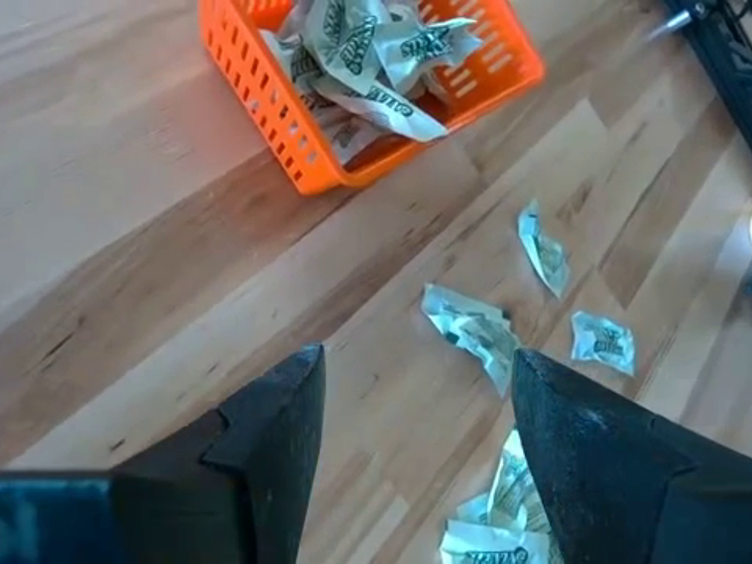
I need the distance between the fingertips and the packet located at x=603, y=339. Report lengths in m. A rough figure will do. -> roughly 0.27 meters
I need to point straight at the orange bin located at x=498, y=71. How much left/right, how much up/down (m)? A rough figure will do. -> Correction is 0.06 meters to the right and 0.07 meters up.
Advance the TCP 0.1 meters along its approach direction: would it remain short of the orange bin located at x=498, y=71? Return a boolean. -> True
